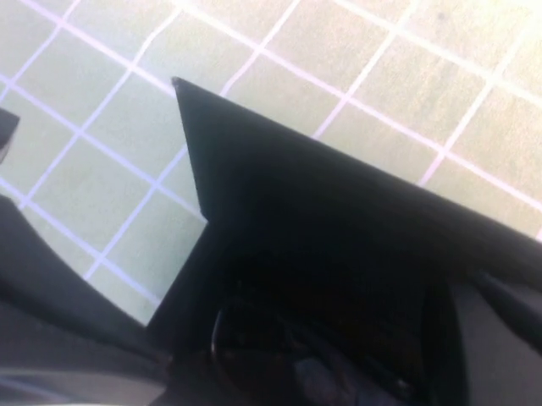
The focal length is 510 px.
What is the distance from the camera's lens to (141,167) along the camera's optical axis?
0.24 meters

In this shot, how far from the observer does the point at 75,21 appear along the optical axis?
0.27 metres

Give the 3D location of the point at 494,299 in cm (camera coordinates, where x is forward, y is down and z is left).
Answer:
(9.9, 1.6, -4.3)

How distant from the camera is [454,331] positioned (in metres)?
0.09

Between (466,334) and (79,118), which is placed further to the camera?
(79,118)

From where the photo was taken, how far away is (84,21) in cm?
26.4

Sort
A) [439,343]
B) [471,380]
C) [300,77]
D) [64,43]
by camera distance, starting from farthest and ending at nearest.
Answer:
[64,43] → [300,77] → [439,343] → [471,380]

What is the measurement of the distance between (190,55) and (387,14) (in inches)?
3.65

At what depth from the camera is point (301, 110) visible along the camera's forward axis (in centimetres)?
22.7

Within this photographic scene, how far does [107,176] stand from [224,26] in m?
0.09

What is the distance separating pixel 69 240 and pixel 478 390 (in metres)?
0.20

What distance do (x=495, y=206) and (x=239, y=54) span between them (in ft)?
0.43

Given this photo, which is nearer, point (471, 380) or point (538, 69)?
point (471, 380)

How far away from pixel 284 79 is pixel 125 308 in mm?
123

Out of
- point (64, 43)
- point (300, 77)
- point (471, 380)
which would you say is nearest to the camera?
point (471, 380)

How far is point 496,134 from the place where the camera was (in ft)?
0.69

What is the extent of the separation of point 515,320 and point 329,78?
0.16 meters

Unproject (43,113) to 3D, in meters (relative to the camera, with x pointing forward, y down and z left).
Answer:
(0.255, -0.049, 0.111)

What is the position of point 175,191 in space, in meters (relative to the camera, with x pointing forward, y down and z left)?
(0.229, -0.010, 0.042)

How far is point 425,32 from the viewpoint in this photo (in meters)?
0.23

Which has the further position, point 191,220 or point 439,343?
point 191,220

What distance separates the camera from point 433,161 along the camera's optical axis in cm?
21.0

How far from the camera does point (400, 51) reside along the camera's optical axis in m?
0.23
